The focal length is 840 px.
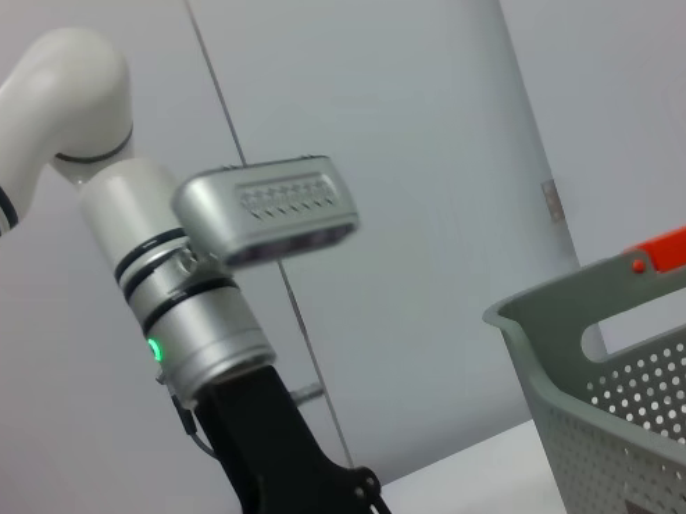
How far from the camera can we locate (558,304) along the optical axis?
56.5 cm

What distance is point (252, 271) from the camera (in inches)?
32.47

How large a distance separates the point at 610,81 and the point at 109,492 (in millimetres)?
617

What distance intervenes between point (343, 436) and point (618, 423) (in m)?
0.500

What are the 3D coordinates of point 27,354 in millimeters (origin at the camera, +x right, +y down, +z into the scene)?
(-290, 90, 778)

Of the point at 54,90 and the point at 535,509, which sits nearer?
the point at 54,90

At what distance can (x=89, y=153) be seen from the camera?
1.770 feet

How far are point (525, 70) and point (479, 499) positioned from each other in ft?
1.373

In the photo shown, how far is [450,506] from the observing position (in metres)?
0.727

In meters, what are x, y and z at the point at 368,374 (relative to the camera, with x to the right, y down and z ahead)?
(0.026, 0.120, 0.860)

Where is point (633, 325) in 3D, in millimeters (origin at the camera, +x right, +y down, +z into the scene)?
(305, 72, 887)

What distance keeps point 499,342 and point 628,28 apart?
335mm

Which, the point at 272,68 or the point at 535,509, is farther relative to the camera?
the point at 272,68

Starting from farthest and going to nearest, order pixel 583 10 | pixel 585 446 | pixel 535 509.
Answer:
pixel 583 10 → pixel 535 509 → pixel 585 446

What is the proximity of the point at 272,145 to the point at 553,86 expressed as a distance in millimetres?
284

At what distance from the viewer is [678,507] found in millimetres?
364

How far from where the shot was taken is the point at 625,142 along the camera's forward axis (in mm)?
821

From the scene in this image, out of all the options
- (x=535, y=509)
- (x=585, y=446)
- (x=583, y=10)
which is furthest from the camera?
(x=583, y=10)

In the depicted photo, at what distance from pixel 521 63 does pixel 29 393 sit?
1.869 ft

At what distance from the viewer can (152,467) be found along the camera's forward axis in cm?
81.0

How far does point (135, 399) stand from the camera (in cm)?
80.3

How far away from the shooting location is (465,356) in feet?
2.895

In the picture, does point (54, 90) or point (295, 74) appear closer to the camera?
point (54, 90)
